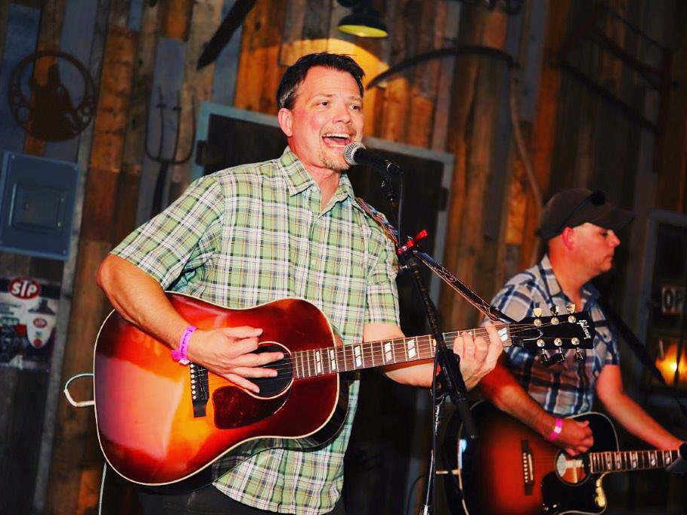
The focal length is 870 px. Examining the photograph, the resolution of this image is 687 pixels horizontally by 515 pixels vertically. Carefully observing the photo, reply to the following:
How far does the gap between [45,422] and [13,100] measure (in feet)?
5.87

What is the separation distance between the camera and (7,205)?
186 inches

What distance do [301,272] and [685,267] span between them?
183 inches

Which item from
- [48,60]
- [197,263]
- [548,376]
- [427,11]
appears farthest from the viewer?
[427,11]

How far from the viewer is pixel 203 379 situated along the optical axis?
8.70ft

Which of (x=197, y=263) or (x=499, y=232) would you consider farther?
(x=499, y=232)

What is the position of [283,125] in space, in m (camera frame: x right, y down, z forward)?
(-0.21, -0.46, 3.02)

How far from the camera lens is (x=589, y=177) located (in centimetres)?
633

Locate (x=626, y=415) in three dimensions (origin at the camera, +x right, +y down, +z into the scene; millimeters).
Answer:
(1405, 785, 4320)

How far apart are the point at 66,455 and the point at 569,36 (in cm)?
434

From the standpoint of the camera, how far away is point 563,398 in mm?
4085

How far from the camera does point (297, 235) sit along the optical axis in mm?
2820

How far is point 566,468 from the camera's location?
13.0 ft

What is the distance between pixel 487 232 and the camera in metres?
5.96

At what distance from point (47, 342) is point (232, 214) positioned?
252 centimetres

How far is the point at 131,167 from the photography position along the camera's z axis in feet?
16.4

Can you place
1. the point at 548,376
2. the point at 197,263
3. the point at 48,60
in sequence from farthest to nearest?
the point at 48,60, the point at 548,376, the point at 197,263

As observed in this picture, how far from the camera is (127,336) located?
2712 millimetres

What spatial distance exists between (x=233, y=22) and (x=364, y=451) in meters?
2.77

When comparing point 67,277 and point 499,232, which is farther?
point 499,232

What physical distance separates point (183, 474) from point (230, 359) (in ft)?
1.22

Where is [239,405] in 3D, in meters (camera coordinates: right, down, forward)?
(-0.31, 0.45, 2.63)

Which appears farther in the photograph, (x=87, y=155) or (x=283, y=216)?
(x=87, y=155)
